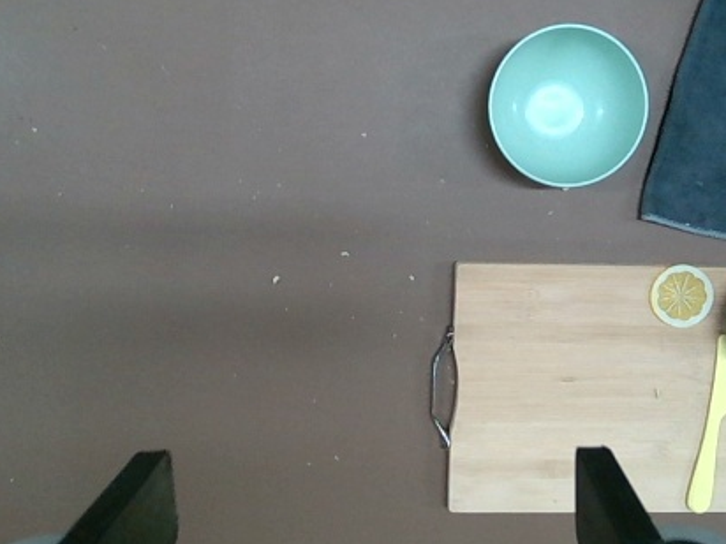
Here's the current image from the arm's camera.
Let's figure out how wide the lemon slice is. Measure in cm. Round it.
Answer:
6 centimetres
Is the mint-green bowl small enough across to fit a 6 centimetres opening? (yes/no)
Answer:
no
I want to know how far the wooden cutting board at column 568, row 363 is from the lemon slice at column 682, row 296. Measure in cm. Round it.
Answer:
12 centimetres
